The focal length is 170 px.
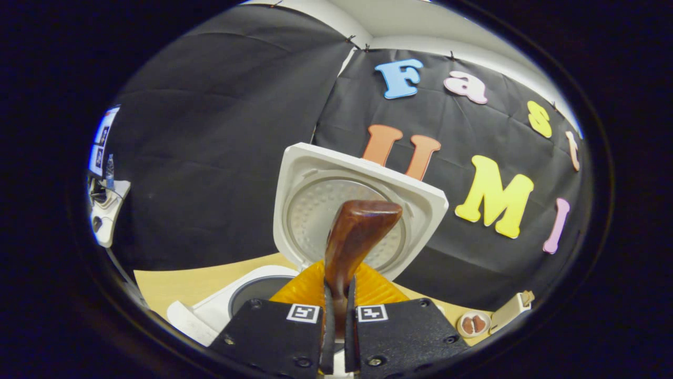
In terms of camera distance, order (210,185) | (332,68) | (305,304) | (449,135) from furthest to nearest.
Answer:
(332,68), (210,185), (449,135), (305,304)

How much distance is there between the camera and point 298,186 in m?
0.207

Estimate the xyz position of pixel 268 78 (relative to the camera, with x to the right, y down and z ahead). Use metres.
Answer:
(-0.358, -0.668, 0.622)

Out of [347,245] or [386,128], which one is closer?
[347,245]

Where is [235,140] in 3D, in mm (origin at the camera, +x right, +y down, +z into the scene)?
(-496, -280, 668)

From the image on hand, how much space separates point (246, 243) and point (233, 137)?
0.649 metres

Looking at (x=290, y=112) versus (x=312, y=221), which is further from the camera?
(x=290, y=112)

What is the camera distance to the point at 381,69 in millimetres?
662

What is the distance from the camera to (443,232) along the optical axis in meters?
0.548

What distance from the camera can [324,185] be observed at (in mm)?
205

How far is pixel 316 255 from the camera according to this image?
0.233 meters

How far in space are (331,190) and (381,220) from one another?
13.1 centimetres

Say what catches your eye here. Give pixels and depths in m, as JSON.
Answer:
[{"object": "wooden spoon", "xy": [358, 237], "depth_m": 0.080}, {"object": "square coded tags", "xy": [304, 314], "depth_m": 0.059}]

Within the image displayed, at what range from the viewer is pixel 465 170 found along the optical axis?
0.535 meters

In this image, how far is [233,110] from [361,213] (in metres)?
0.871

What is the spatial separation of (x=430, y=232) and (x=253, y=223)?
2.783 feet

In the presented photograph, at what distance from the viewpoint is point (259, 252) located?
0.879m

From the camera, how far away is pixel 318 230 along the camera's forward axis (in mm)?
224
